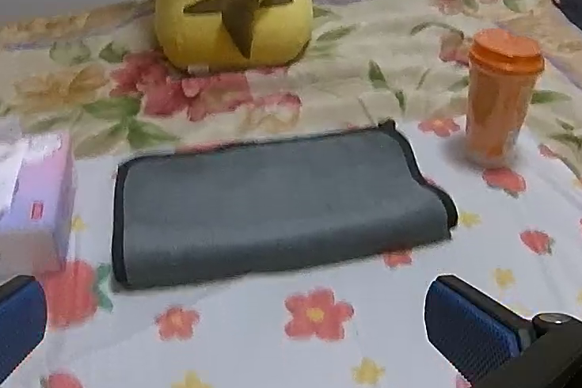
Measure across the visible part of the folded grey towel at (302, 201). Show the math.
Real size ~ 30.5 cm
Opposite edges: (112, 228), (434, 183)
Size in pixels = sqrt((434 - 112)**2 + (228 - 183)**2) = 325 px
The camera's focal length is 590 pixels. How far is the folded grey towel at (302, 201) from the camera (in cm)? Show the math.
Depth = focal length * real size / size in pixels = 590 * 30.5 / 325 = 55.4 cm
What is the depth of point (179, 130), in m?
0.730
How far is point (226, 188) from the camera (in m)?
0.568
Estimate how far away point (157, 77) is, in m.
0.845
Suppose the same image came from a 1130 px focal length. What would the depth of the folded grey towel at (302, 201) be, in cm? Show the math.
Depth = focal length * real size / size in pixels = 1130 * 30.5 / 325 = 106.0 cm
